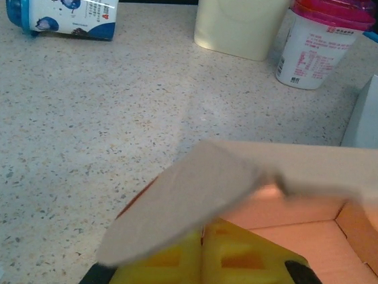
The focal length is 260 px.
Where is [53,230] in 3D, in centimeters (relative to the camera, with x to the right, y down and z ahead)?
(-8.9, 5.8, 17.5)

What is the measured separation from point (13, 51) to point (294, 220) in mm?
346

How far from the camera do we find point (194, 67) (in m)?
0.34

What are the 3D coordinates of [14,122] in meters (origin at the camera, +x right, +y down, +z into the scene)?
(-0.154, -0.018, 0.235)

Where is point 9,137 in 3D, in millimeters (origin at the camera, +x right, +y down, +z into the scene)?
(-150, -4, 223)

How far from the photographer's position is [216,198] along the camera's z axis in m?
0.05

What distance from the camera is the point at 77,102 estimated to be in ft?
0.87

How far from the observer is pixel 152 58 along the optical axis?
0.34m

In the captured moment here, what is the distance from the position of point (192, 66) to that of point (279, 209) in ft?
0.75

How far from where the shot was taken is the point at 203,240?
7.3cm

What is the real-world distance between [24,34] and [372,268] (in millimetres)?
433

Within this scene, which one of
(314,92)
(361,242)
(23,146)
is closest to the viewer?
(361,242)

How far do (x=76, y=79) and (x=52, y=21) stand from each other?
0.09 meters

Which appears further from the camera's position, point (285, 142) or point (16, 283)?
point (285, 142)

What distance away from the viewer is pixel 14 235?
0.17 m

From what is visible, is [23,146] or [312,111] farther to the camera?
[312,111]

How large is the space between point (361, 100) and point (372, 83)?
0.100 feet

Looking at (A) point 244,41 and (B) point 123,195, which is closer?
(B) point 123,195

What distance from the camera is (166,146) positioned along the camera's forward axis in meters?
0.24

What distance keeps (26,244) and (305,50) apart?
1.074 ft

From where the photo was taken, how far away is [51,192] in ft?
0.64

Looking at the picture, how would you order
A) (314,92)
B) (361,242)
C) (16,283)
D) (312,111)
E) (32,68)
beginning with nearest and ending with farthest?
(16,283) → (361,242) → (32,68) → (312,111) → (314,92)

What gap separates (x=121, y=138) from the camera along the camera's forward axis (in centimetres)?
23.9
